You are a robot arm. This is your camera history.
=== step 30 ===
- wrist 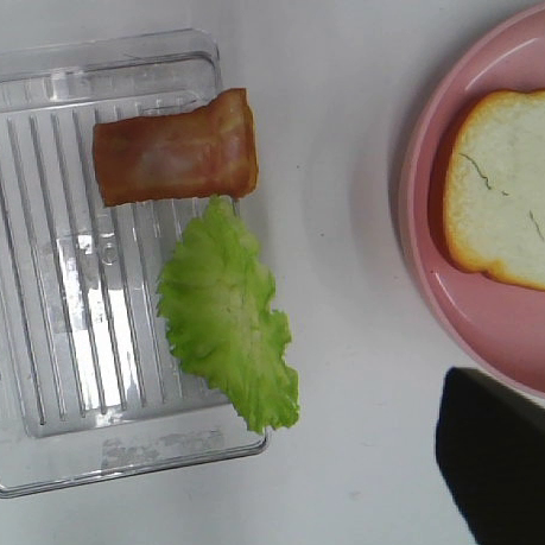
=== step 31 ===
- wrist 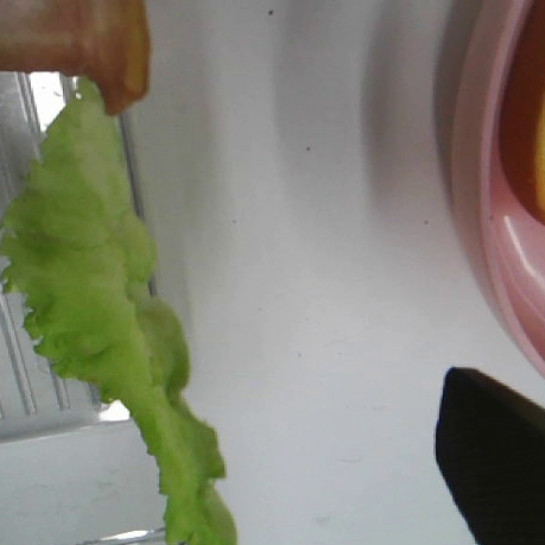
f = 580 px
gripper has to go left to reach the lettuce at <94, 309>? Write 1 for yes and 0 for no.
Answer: 1
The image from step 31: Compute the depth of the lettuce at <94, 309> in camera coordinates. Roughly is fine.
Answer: ~17 cm
